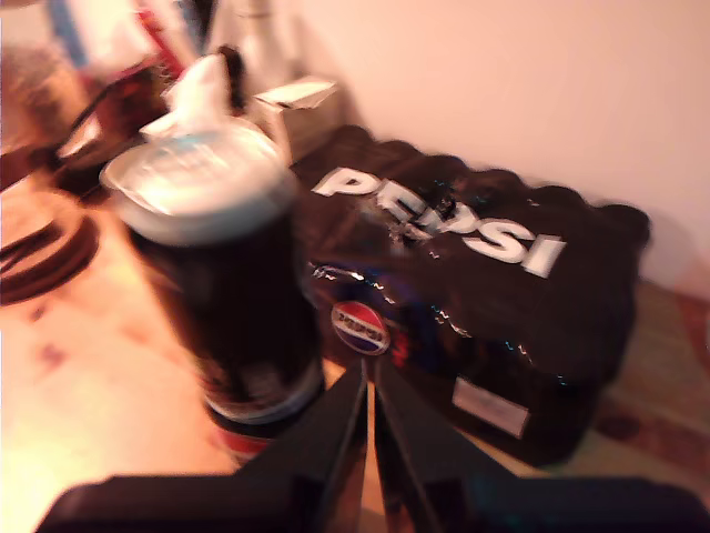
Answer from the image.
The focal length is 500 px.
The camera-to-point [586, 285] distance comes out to 43 centimeters.
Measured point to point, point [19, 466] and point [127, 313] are 18 centimeters apart.
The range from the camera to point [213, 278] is 17 centimeters.
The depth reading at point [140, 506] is 5 centimeters.
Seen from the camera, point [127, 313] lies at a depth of 57 centimeters.
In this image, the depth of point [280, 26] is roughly 65 centimeters.
